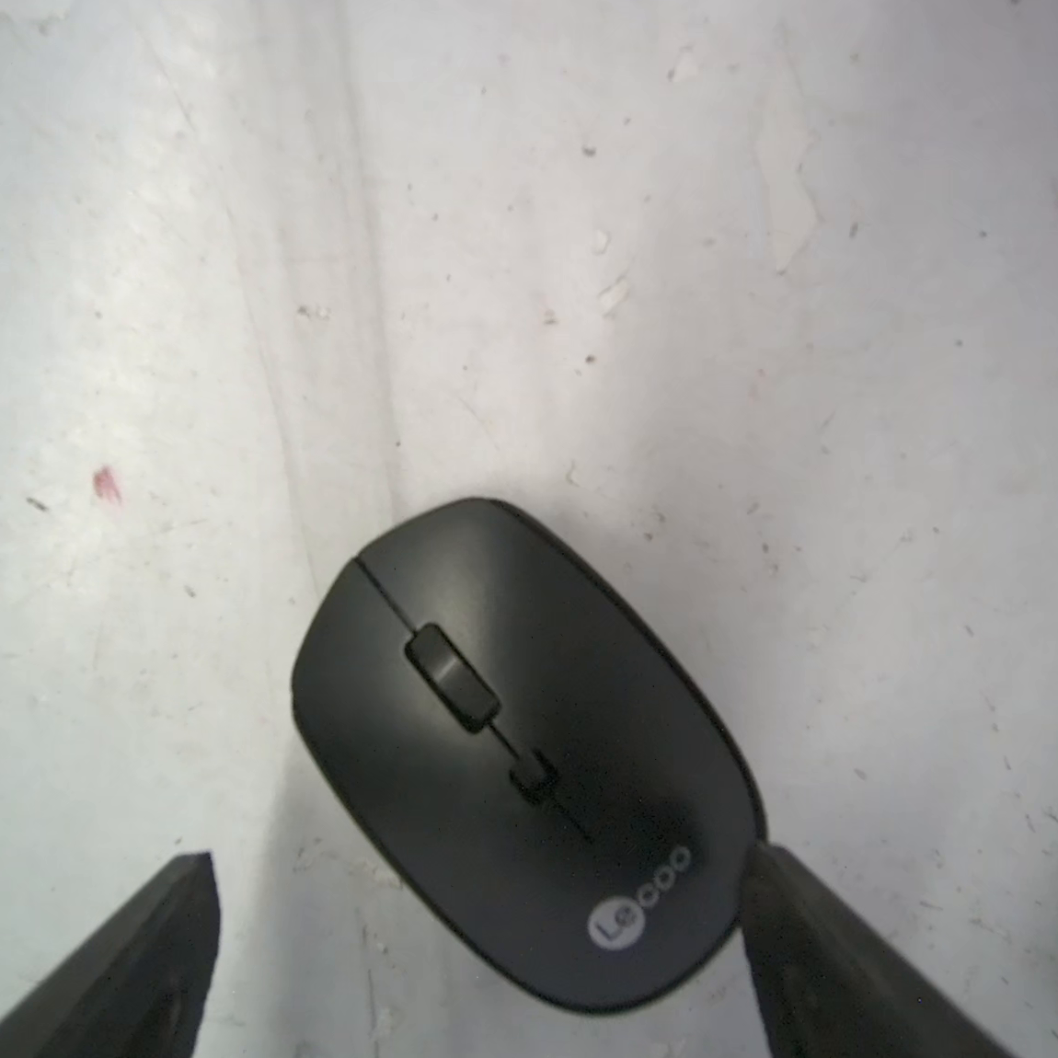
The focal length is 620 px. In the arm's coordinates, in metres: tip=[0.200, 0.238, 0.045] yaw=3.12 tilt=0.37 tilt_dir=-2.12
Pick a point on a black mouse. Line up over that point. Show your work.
Black mouse: at (522, 746)
Spot straight below the gripper: (466, 853)
Error right in the picture ≈ 0.009 m
Error up in the picture ≈ 0.016 m
Picture right, in the arm's axes = (cos(yaw), sin(yaw)) = (cos(3.12), sin(3.12)) = (-1.000, 0.022)
Picture up, in the arm's axes = (-sin(yaw), cos(yaw)) = (-0.022, -1.000)
Move = error right × picture right + error up × picture up = 0.009 × (-1.000, 0.022) + 0.016 × (-0.022, -1.000) = (-0.009, -0.016) m
New position = tip + move = (0.200, 0.238) + (-0.009, -0.016) = (0.191, 0.222) m
Length of the move = √((-0.009)² + (-0.016)²) = 0.018 m
Already lined up (within 0.02 m)? 0.018 < 0.02, so yes
